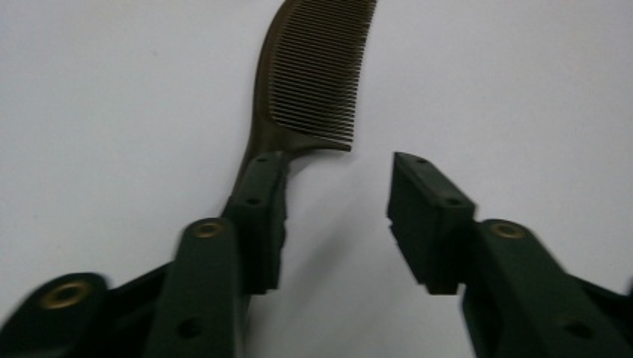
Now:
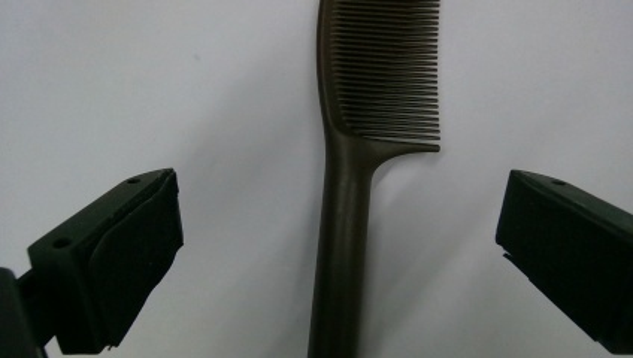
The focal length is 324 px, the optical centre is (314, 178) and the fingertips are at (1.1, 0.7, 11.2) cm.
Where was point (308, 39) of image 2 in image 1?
[256, 47]
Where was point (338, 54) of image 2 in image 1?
[278, 52]
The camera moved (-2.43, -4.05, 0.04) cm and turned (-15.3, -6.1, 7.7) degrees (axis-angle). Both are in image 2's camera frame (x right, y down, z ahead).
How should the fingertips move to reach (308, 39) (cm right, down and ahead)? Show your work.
In image 1: (256, 47)
Lens distortion: small
Corrected for the turn = (256, 47) rotated by (15.3, 6.1, -7.7) degrees = (259, -56)
Disparity in y = -56 − 39 = -95 px
Pixels from centre = -56 − 178 = -234 px
Depth = (focal length × move down − pixels from centre × move ahead) ÷ disparity = (324 × (-4.05) − (-234) × 0.04) ÷ (-95) = (-1312.2 − (-9.36)) ÷ (-95) = -1302.84 ÷ (-95) = 13.7 cm
Right of the camera = (x − centre x) × depth ÷ focal length = (308 − 314) × 13.7 ÷ 324 = -0.3 cm
Down from the camera = (y − centre y) × depth ÷ focal length = (39 − 178) × 13.7 ÷ 324 = -5.9 cm
Offset = (right, down, depth) − fingertips = (-0.3, -5.9, 13.7) − (1.1, 0.7, 11.2) = (-1.4, -6.6, 2.5) cm
Would the fingertips close on that exact spot? no
